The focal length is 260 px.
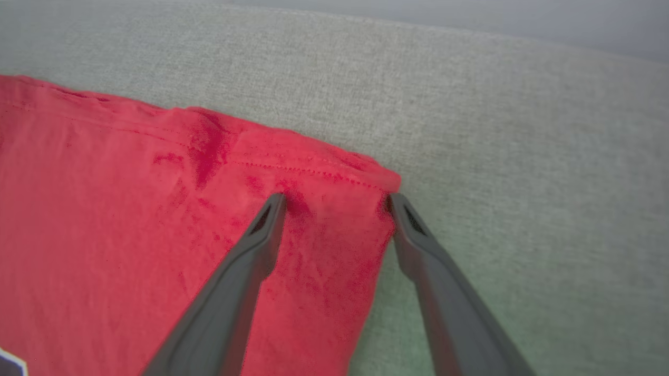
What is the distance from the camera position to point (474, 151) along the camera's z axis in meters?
0.127

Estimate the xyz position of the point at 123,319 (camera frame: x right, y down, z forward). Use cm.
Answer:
(-10.5, 6.6, 12.4)

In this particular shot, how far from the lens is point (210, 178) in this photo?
0.130 metres

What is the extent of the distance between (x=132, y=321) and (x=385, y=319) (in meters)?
0.123

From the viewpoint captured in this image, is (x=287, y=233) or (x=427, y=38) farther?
(x=427, y=38)

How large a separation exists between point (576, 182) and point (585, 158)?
0.55 inches

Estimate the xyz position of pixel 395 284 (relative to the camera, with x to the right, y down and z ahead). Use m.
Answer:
(0.027, 0.044, 0.117)

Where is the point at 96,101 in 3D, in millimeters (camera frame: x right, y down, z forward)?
(-143, -52, 148)

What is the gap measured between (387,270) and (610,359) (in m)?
0.106

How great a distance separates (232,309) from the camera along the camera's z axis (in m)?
0.063

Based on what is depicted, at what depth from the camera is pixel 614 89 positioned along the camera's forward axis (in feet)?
0.429

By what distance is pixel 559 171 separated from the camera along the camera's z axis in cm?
12.2

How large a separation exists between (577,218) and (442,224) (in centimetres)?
6.3

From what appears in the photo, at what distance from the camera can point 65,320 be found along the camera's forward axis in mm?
124

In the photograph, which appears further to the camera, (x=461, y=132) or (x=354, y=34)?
(x=354, y=34)

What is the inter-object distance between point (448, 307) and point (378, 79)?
0.384 ft

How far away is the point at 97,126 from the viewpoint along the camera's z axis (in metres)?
0.144

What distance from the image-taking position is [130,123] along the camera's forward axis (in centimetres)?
14.1

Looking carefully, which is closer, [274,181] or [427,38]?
[274,181]

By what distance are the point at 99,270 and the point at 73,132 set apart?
3.32 inches

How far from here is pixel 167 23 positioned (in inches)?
6.46
